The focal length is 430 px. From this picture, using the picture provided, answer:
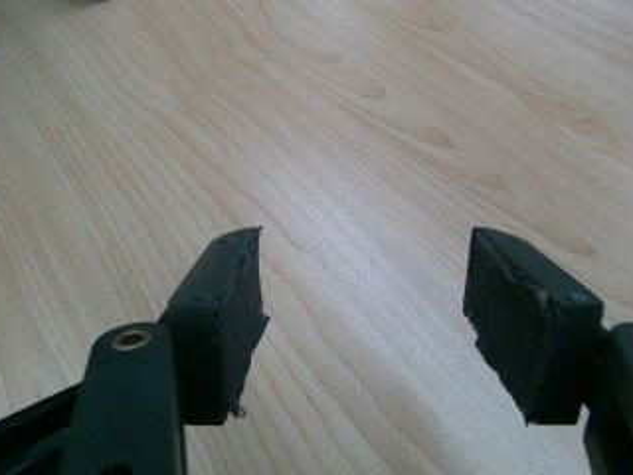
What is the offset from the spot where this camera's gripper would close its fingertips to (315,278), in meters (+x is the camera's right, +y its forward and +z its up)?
(-0.013, 0.082, -0.012)

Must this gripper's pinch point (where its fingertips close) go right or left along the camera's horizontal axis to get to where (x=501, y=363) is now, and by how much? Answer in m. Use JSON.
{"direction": "right", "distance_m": 0.024}

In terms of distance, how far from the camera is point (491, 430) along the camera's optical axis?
0.155 meters

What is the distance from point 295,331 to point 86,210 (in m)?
0.135

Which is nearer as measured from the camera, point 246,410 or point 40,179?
point 246,410

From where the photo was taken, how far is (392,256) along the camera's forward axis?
194 mm

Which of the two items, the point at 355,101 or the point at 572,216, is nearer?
the point at 572,216

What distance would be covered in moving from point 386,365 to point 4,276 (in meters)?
0.193

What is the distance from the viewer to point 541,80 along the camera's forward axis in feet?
0.764

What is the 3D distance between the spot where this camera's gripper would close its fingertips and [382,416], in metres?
0.081

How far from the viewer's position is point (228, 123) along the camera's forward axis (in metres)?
0.249

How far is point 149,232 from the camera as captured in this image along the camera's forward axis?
219mm

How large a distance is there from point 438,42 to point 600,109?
3.90 inches

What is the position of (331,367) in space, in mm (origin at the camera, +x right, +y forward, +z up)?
(6, 175, -53)

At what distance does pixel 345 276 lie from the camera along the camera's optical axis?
19.3cm

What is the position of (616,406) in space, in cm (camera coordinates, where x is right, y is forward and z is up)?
(4.5, 6.3, -2.5)

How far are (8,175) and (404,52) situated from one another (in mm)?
244

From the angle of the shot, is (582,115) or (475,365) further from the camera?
(582,115)

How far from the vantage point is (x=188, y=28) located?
298 millimetres

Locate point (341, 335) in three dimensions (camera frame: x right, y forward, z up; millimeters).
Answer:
(11, 180, -41)

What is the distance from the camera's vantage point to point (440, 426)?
0.158 meters

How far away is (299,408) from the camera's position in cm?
16.9

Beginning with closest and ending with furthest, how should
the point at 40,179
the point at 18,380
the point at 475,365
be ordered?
the point at 475,365 → the point at 18,380 → the point at 40,179

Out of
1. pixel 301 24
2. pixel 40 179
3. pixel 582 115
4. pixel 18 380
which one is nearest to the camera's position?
pixel 18 380

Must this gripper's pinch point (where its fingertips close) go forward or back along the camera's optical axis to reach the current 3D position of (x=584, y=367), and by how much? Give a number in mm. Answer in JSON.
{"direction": "back", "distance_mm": 42}

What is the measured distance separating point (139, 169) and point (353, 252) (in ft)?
0.429

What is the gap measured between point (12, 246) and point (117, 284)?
68mm
